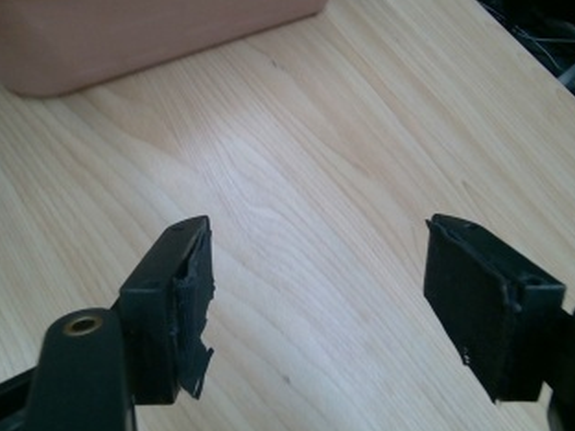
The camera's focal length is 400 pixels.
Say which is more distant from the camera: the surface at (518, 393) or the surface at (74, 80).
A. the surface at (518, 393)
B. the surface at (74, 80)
B. the surface at (74, 80)

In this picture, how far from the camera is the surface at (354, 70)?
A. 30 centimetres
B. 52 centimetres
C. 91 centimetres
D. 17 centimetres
A. 30 centimetres

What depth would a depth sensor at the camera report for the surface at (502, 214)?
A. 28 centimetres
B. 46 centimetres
A. 28 centimetres

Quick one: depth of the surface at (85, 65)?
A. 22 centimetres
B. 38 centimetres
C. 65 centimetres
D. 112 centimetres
A. 22 centimetres

